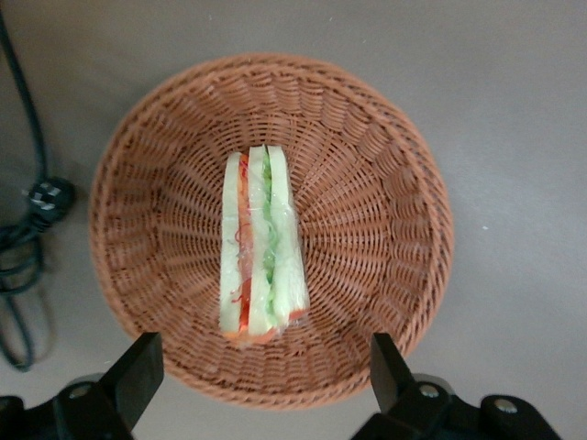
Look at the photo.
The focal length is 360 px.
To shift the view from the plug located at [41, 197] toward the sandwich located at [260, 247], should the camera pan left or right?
Right
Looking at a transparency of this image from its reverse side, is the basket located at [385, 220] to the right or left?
Left
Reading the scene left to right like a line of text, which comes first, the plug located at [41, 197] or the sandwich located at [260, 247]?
The plug
